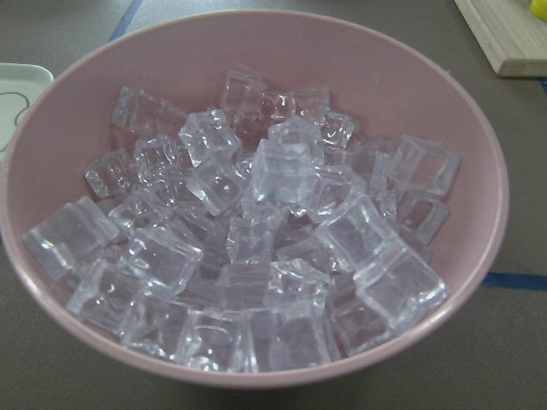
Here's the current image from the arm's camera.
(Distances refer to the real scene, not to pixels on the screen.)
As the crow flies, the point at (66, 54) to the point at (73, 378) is 294 mm.
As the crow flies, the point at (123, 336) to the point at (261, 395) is 92 mm.
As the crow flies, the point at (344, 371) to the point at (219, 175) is 117 mm.
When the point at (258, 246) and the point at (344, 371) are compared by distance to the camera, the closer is the point at (344, 371).
